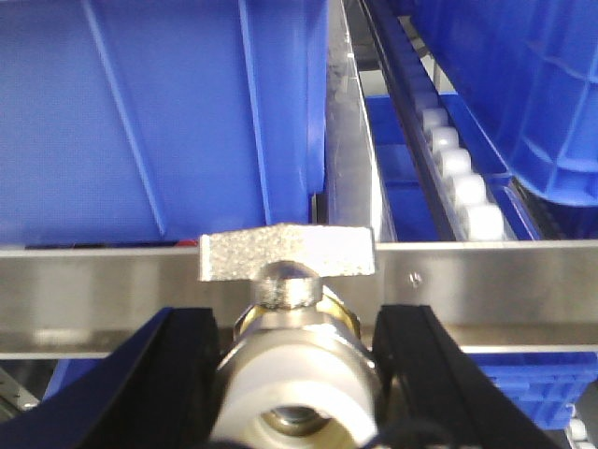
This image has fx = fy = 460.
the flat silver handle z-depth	12.3 cm
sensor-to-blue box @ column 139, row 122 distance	24.5 cm
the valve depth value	8.9 cm
